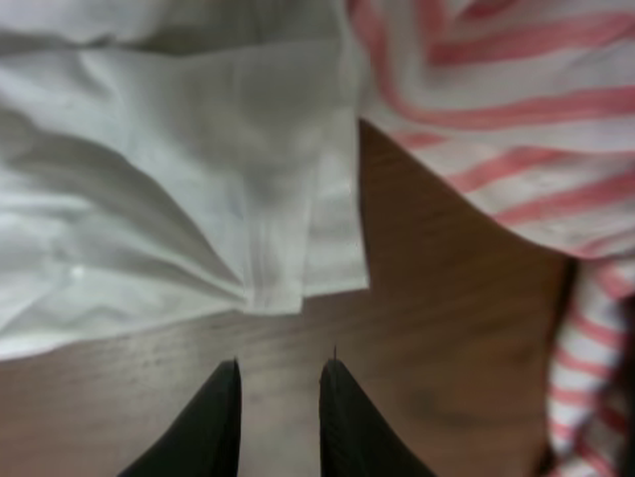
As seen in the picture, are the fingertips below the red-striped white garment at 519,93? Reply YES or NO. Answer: YES.
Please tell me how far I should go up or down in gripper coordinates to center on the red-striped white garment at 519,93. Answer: Up: 2.3 inches.
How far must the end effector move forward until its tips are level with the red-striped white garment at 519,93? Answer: 1.9 inches.
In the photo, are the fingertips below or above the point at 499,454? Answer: Above.
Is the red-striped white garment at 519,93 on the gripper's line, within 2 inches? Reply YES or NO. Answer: NO.
